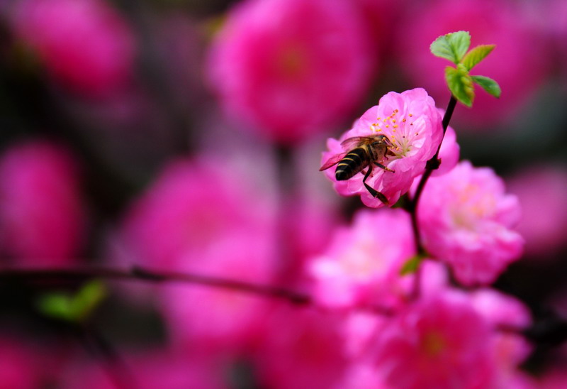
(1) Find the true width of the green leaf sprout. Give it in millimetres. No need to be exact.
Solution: 13
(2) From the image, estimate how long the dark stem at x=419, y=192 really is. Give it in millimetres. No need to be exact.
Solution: 35
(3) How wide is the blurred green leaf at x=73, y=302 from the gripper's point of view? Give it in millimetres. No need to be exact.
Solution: 6
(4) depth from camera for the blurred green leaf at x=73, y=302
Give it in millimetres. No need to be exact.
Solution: 216
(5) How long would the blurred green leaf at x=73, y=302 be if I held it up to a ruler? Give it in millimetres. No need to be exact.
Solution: 17
